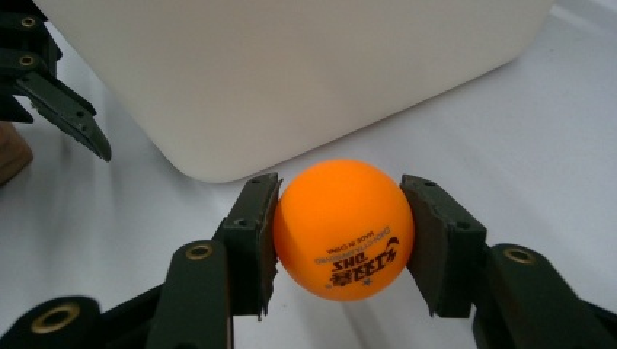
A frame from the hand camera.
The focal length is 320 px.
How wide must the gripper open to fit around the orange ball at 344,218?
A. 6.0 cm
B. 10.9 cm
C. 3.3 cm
C. 3.3 cm
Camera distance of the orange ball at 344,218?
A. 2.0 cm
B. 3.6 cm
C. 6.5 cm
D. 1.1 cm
C. 6.5 cm
